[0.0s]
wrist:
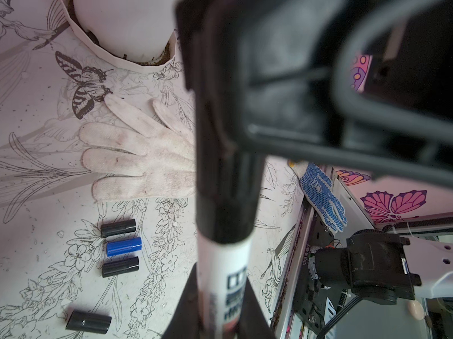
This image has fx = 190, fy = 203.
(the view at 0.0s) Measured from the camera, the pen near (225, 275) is 4.6 cm away.
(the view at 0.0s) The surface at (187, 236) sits 25.9 cm from the camera.
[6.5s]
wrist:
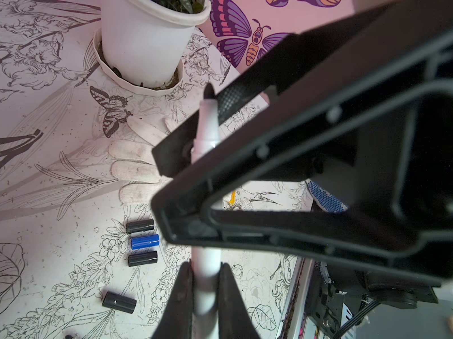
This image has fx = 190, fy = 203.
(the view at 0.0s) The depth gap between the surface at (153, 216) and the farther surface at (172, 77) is 9.2 cm.
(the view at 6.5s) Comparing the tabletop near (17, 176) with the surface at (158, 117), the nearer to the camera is the tabletop near (17, 176).
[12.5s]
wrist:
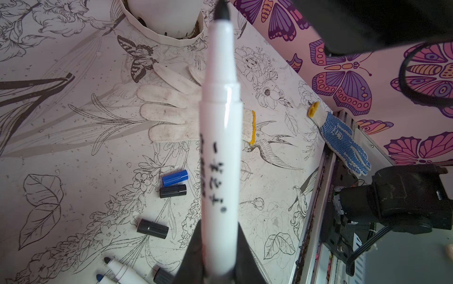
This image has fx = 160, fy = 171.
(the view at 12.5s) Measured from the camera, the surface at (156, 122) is 24.4 cm away.
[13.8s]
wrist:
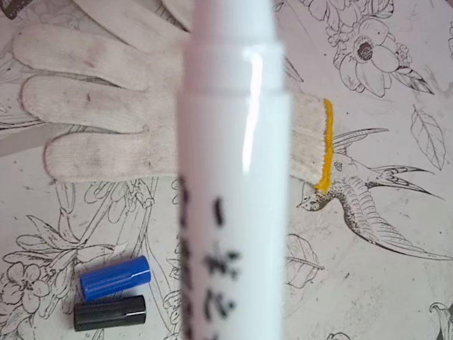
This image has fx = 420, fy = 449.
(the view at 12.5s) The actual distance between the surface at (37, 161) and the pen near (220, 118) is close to 23.8 cm.
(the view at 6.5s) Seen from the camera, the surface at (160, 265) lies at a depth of 24.4 cm.
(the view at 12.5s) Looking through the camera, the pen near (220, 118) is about 4.5 cm away.
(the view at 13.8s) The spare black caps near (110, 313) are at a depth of 20.2 cm.
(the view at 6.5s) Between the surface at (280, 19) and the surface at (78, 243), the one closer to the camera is the surface at (78, 243).
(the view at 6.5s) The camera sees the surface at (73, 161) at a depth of 23.1 cm.
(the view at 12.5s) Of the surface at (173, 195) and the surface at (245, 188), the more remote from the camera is the surface at (245, 188).
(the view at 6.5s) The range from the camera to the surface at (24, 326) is 16.0 cm.
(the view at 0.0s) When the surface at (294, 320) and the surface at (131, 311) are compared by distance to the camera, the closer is the surface at (131, 311).
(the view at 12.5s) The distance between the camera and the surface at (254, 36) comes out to 45.3 cm.
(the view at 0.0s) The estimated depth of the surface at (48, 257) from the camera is 17.2 cm.
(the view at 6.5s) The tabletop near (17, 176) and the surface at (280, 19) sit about 56.3 cm from each other.
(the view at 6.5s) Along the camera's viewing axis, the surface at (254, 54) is 52.9 cm out.
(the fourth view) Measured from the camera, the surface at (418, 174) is 35.3 cm away.
